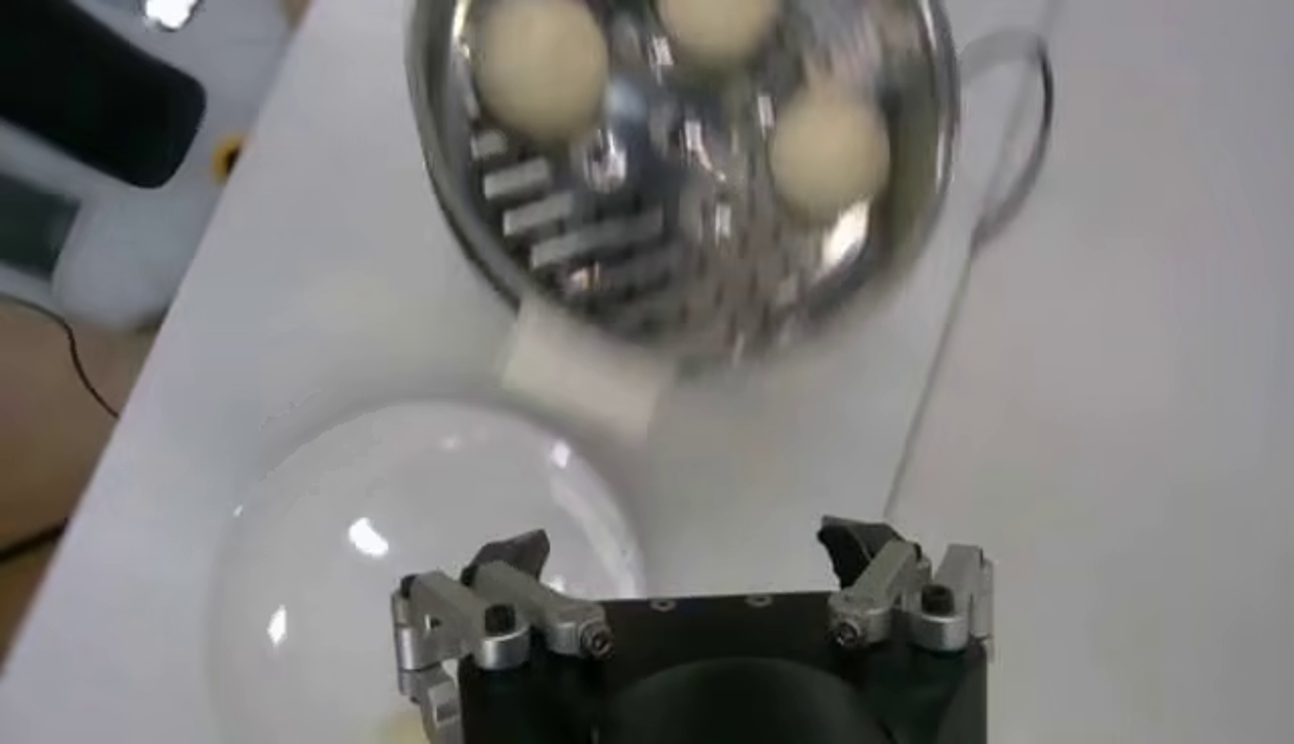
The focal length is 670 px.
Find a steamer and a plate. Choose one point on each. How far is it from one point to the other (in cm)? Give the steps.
Steamer: pixel (678, 174), depth ≈ 41.4 cm
Plate: pixel (435, 546), depth ≈ 50.5 cm
Gap in the image plane ≈ 31.1 cm
Depth gap = 50.5 − 41.4 = 9.1 cm
Distance = √(gap in the image plane² + depth gap²) = √(31.1² + 9.1²) = 32.4 cm
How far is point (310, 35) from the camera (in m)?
0.49
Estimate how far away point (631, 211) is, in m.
0.41
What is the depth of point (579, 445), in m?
0.54
